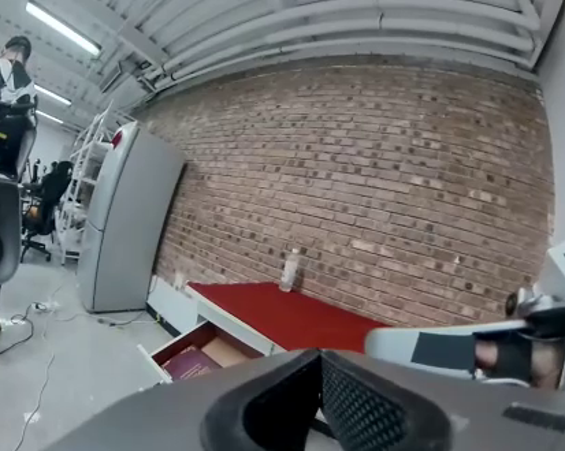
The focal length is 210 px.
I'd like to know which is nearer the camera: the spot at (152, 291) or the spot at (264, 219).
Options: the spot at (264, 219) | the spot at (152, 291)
the spot at (264, 219)
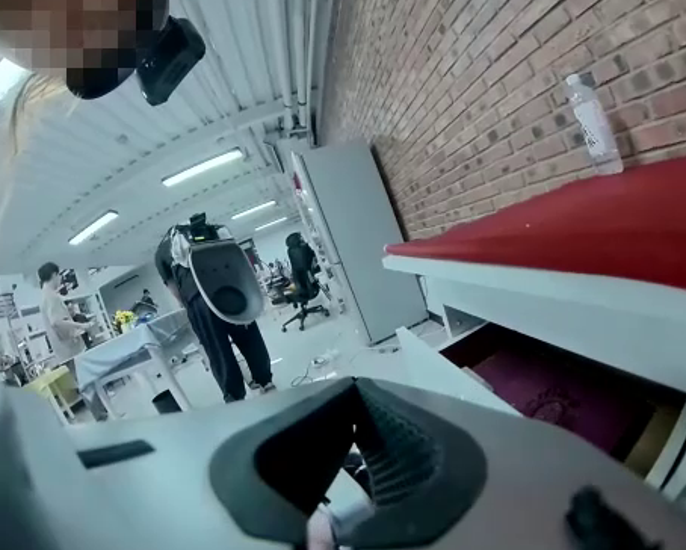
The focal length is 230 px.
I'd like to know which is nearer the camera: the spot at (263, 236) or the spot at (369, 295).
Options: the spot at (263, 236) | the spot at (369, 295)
the spot at (369, 295)
